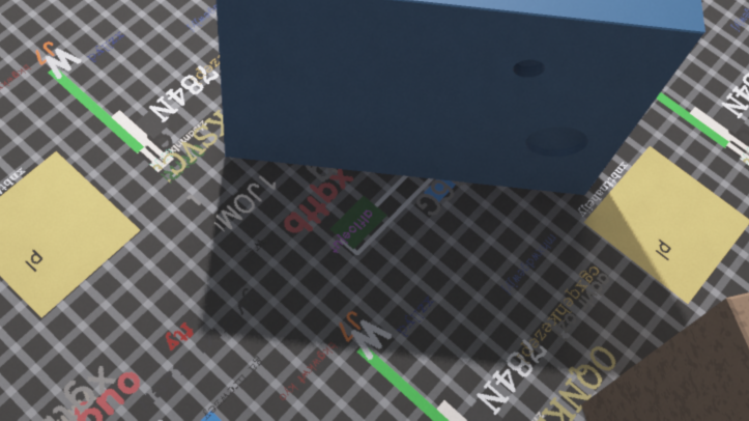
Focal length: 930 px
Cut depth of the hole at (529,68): 0.5 centimeters
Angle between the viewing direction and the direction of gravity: 26°
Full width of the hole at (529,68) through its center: 1.1 centimeters
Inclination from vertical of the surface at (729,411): 0°
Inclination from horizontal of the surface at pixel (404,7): 90°
